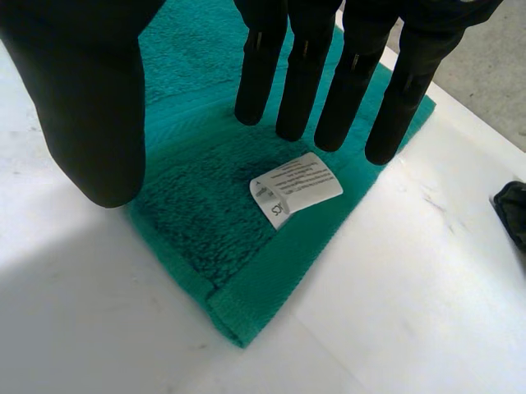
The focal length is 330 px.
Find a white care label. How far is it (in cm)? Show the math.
Location: (296, 187)
Edges: (282, 165), (306, 208)
Apparent span = sqrt((306 - 282)**2 + (208 - 165)**2) = 49 px
True span ~ 2.5 cm
Distance = focal length * true span / apparent span = 330 * 2.5 / 49 = 16.8 cm
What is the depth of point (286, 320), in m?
0.117
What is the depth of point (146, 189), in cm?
12.3
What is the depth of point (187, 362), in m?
0.094
